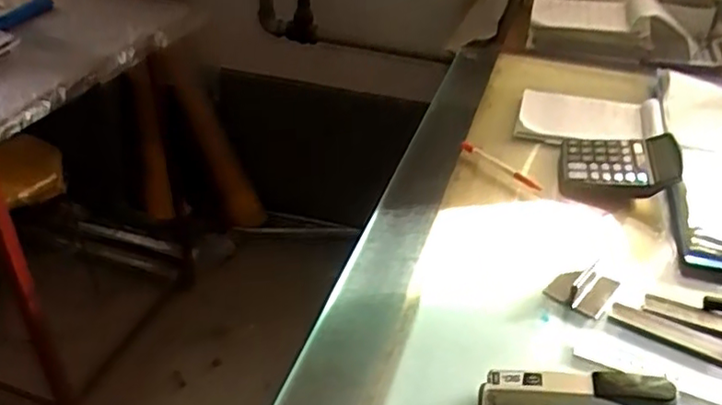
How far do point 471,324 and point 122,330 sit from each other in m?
1.153

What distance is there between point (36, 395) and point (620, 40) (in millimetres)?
1424

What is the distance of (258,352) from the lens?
1.546 meters

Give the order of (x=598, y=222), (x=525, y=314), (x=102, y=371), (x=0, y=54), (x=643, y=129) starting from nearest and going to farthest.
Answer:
(x=525, y=314) < (x=598, y=222) < (x=643, y=129) < (x=0, y=54) < (x=102, y=371)

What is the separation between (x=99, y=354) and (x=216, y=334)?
271 millimetres

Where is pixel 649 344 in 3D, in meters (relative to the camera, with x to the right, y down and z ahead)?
(0.280, 0.138, 0.623)

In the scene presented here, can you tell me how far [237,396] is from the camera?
59.06 inches

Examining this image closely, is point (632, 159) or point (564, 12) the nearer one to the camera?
point (632, 159)

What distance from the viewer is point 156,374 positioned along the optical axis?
1.497 m

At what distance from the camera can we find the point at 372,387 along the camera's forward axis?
0.557 meters

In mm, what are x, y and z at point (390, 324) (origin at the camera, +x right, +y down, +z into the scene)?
(28, 116, 611)

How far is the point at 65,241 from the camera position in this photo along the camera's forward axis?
1.765 m

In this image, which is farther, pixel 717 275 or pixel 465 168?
pixel 465 168

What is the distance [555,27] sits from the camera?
117.2 cm

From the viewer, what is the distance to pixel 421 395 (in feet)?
1.799

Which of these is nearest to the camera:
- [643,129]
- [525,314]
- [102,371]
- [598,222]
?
[525,314]

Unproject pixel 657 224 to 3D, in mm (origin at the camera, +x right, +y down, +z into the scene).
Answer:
(363, 26, 785)

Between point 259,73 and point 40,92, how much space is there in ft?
1.870

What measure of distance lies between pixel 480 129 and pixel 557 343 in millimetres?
436

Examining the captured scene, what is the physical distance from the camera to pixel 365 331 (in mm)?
604

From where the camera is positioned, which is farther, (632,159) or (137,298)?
(137,298)

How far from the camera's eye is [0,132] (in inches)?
38.36

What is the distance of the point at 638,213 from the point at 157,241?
1.342 meters
